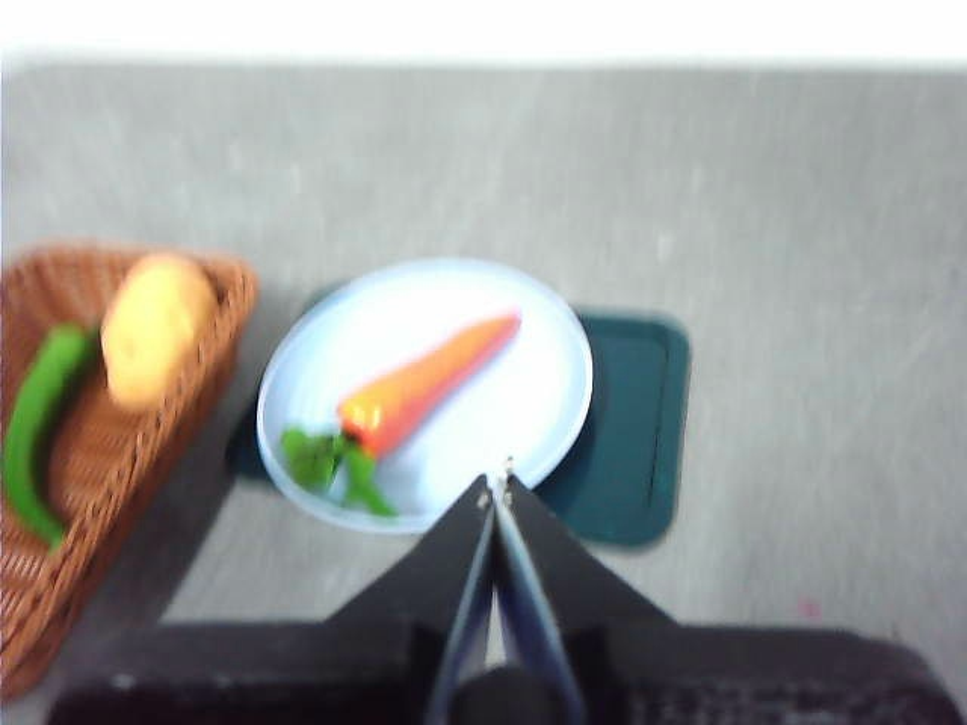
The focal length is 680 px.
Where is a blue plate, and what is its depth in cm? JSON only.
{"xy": [537, 431], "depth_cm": 40.4}
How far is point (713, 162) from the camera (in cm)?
58.3
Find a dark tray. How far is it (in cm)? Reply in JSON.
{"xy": [635, 438], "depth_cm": 40.1}
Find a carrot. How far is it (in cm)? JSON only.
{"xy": [425, 382], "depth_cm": 40.1}
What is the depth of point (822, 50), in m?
0.663
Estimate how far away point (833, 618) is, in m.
0.326
